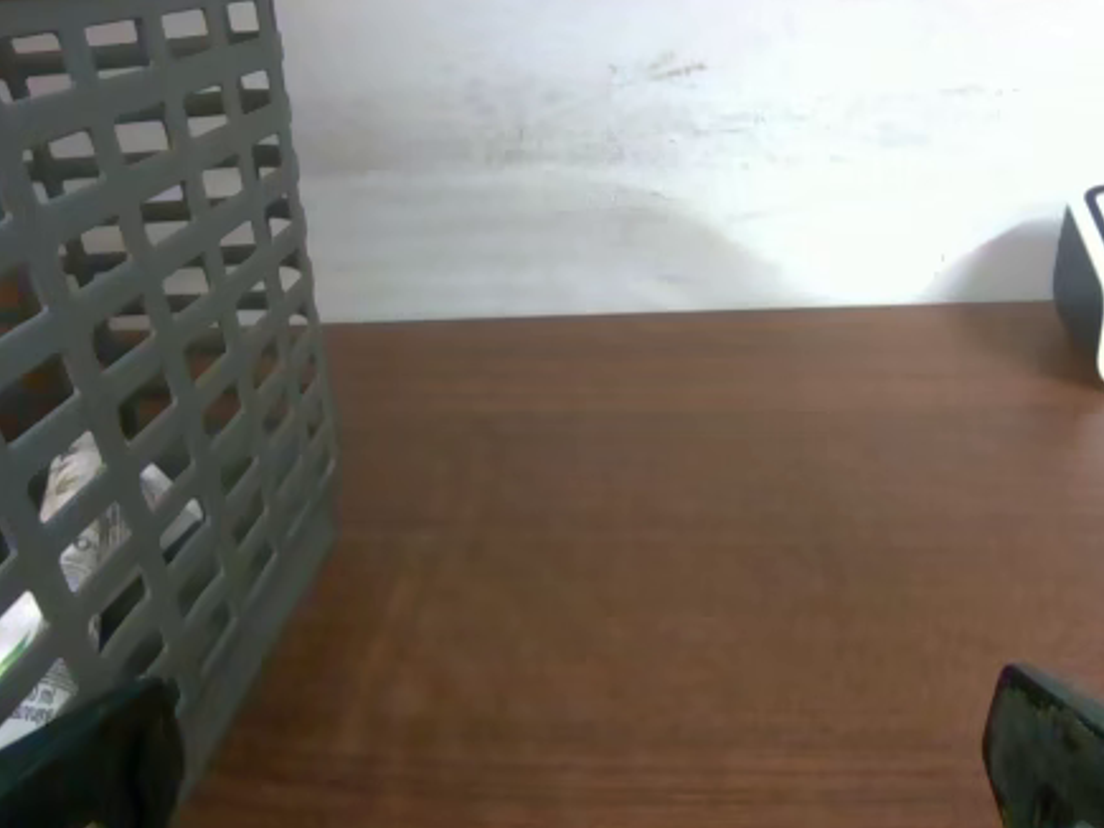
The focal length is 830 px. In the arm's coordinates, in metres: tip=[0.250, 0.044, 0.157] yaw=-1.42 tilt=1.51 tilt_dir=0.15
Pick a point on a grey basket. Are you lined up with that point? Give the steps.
Grey basket: pixel (41, 270)
Spot straight below the gripper: below the image
Gap right in the image ≈ -0.127 m
Gap up in the image ≈ 0.120 m
Image right, in the arm's axes = (cos(yaw), sin(yaw)) = (cos(-1.42), sin(-1.42)) = (0.150, -0.989)
Image up, in the arm's axes = (-sin(yaw), cos(yaw)) = (0.989, 0.150)
Move = gap right * image right + gap up * image up = -0.127 * (0.150, -0.989) + 0.120 * (0.989, 0.150) = (0.100, 0.144) m
Goal = tip + move = (0.250, 0.044) + (0.100, 0.144) = (0.350, 0.188) m
Length of the move = sqrt(0.100^2 + 0.144^2) = 0.175 m
Lined up (within 0.02 m)? 0.175 >= 0.02, so no
